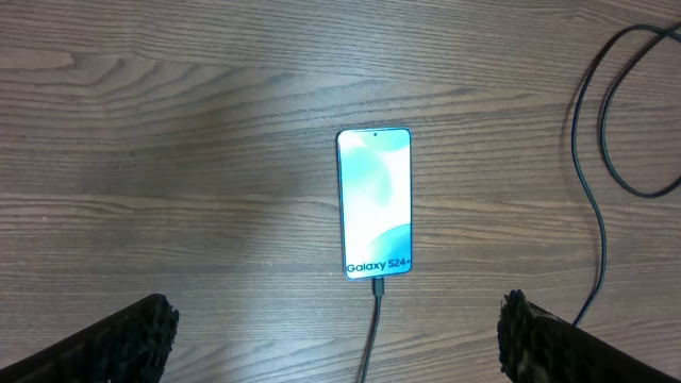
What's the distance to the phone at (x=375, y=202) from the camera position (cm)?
35.7 centimetres
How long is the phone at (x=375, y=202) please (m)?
0.156 metres
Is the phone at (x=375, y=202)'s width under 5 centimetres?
no
